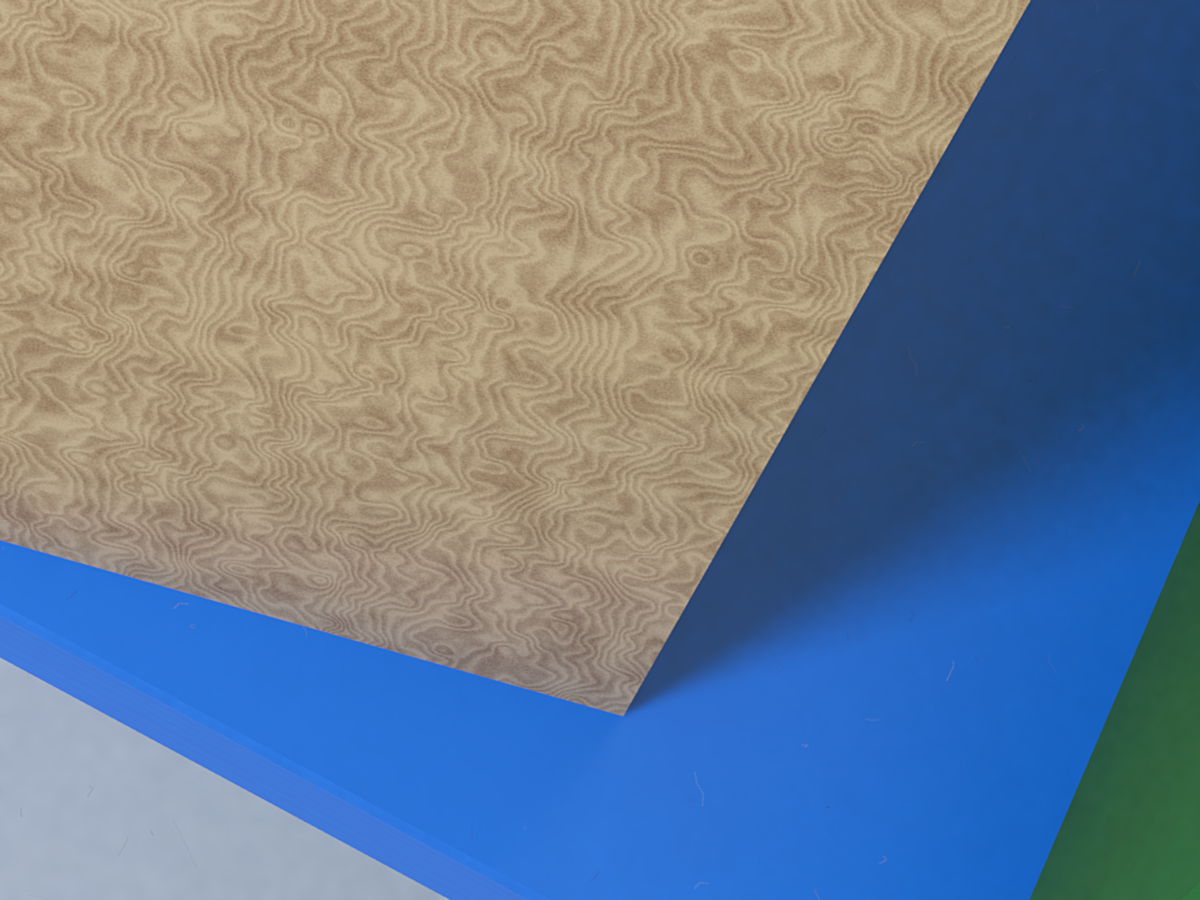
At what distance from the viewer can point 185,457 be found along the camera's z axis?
0.84 meters

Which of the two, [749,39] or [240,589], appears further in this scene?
[240,589]

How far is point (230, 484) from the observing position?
84.7 cm

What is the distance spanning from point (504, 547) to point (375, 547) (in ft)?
0.12

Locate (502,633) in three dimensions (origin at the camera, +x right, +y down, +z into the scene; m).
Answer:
(-0.026, 0.048, 0.887)

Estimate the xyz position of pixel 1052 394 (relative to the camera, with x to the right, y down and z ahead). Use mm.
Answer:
(134, -16, 997)

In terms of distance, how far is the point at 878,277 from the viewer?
3.290ft

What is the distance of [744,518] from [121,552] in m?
0.18

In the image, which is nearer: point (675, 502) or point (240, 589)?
point (675, 502)

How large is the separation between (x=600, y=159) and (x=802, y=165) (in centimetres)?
4.3

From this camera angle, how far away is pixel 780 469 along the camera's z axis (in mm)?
963

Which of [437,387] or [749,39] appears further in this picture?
[437,387]

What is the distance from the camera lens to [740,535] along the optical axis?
950 millimetres

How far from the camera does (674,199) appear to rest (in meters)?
0.71

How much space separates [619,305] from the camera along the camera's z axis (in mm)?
745

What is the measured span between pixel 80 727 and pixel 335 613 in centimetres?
85.4

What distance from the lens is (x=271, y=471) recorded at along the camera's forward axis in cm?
83.8

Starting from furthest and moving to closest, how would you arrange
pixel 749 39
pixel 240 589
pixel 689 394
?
1. pixel 240 589
2. pixel 689 394
3. pixel 749 39

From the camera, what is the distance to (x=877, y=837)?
0.91 metres

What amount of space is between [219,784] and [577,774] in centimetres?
84.6

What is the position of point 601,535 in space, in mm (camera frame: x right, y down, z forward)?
(0, 21, 833)

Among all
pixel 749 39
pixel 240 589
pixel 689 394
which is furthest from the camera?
pixel 240 589

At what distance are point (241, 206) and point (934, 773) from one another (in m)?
0.29
